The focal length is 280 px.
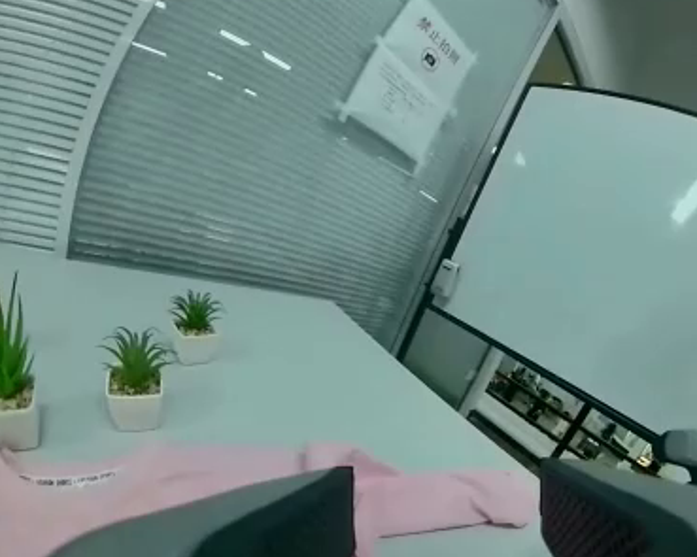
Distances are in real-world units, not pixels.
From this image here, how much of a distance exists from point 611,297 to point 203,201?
3.388ft

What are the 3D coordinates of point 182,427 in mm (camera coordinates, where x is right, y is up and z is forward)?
(-177, -139, 264)

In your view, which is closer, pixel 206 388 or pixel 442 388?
pixel 206 388

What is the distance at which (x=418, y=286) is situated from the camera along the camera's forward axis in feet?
3.676

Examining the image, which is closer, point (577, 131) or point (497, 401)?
point (577, 131)

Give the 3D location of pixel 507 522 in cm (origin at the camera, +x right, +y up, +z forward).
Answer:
(16.1, -27.5, 21.3)

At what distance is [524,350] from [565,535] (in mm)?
769

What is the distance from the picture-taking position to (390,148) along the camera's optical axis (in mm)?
868

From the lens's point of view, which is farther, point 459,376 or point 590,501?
point 459,376

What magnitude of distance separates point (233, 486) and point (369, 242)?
0.826 meters

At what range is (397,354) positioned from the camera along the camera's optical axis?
1.008 m

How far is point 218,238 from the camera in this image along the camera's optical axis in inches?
29.18

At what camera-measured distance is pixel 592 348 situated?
1.734 feet

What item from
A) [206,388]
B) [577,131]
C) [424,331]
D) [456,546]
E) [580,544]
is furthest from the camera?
[424,331]

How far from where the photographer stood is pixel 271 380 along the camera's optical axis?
1.294 feet

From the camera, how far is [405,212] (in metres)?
0.985

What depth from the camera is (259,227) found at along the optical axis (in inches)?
30.83

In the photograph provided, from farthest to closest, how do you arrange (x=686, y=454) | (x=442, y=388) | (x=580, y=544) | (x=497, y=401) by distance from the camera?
1. (x=497, y=401)
2. (x=442, y=388)
3. (x=686, y=454)
4. (x=580, y=544)

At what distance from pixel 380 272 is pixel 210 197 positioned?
22.79 inches

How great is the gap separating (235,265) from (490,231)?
0.742 metres

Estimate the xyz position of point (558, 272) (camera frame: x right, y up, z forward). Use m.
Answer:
(0.557, 0.035, 0.637)

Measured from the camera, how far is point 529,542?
0.601ft

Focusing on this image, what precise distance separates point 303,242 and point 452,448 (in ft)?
2.222
